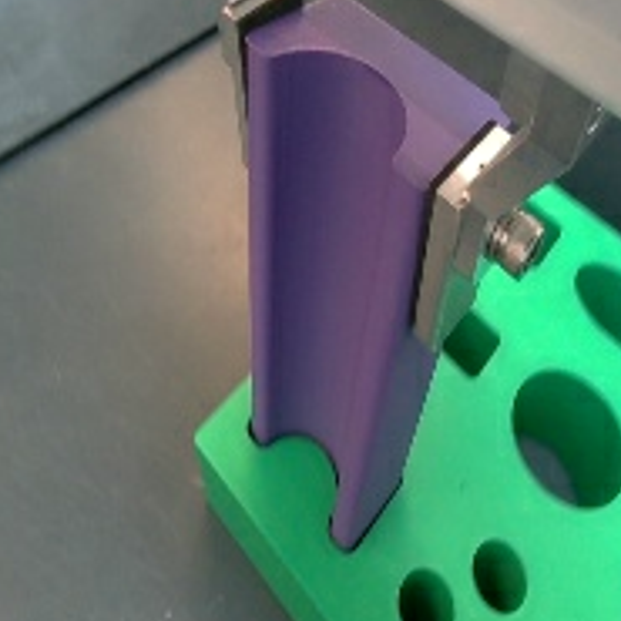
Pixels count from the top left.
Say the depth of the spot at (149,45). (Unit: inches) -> 17 inches.
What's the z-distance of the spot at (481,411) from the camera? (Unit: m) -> 0.24 metres.
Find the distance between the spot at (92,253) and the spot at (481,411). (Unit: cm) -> 25 centimetres.
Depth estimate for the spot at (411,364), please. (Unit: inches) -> 6 inches.
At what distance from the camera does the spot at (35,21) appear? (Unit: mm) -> 378 millimetres.
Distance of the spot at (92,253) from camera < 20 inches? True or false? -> True.
